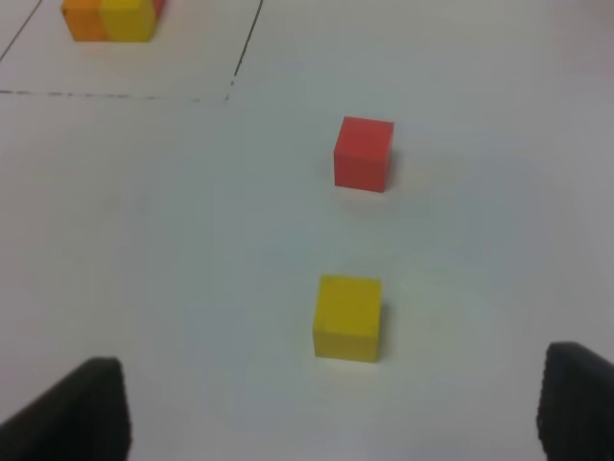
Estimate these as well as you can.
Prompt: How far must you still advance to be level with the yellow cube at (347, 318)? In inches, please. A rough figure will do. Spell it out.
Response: Eight inches.

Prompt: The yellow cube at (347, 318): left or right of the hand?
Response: Right.

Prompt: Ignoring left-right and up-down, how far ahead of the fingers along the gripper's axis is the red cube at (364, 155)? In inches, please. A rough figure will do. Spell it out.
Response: Twelve inches.

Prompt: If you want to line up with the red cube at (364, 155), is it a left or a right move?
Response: Right.

